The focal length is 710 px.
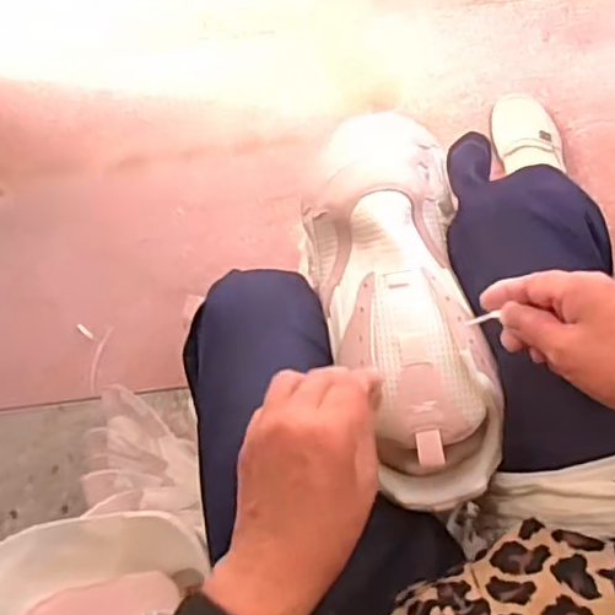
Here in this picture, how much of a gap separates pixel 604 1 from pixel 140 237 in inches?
29.44

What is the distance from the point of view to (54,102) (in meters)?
1.080

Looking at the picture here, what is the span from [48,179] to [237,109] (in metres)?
0.280

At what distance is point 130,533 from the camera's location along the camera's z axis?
639mm

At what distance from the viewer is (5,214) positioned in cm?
105.2

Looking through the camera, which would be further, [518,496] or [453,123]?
[453,123]

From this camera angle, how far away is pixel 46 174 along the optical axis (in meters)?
1.067

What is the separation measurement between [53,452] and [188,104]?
493mm

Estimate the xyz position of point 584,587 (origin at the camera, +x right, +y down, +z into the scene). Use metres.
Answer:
(0.151, 0.150, 0.381)

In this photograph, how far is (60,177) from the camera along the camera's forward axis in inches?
41.66

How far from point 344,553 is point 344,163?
0.268 metres

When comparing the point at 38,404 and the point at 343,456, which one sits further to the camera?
the point at 38,404

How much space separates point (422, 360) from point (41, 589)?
353mm

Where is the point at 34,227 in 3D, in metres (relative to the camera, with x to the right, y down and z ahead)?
(-0.360, -0.114, 1.035)

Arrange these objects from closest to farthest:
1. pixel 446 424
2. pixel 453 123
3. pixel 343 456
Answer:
pixel 343 456 → pixel 446 424 → pixel 453 123

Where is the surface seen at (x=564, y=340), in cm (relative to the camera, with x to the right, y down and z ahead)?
(13.6, 1.7, 36.2)

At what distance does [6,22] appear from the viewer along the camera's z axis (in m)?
1.132

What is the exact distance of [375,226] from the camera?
477mm

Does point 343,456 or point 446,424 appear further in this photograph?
point 446,424

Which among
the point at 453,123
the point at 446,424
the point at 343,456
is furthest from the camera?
the point at 453,123

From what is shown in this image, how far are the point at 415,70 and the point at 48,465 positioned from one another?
702 millimetres

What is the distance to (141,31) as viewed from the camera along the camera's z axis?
1.092m

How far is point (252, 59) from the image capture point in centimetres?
105.9
